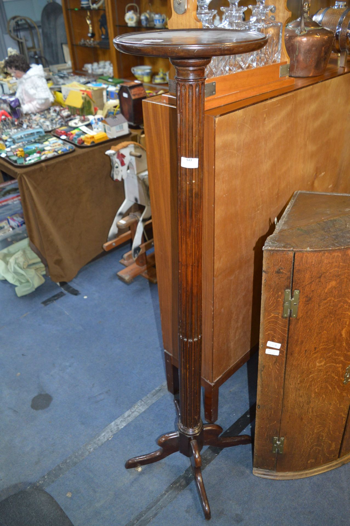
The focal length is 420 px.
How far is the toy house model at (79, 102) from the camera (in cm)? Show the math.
Opposite edges: (65, 102), (93, 102)
Actual size ≈ 23.4 cm
Apparent size = 93 - 65 = 28 px
Distance = focal length * actual size / apparent size = 420 * 23.4 / 28 = 351.0 cm
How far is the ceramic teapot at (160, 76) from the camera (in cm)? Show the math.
Opposite edges: (152, 77), (167, 77)
Actual size ≈ 14.9 cm
Apparent size = 167 - 152 = 15 px
Distance = focal length * actual size / apparent size = 420 * 14.9 / 15 = 417.2 cm
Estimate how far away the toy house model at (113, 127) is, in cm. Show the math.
Opposite edges: (103, 130), (128, 123)
Actual size ≈ 17.6 cm
Apparent size = sqrt((128 - 103)^2 + (130 - 123)^2) = 26 px
Distance = focal length * actual size / apparent size = 420 * 17.6 / 26 = 284.3 cm
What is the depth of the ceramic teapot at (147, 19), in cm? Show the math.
Opposite edges: (147, 10), (147, 27)
Actual size ≈ 15.7 cm
Apparent size = 27 - 10 = 17 px
Distance = focal length * actual size / apparent size = 420 * 15.7 / 17 = 387.9 cm
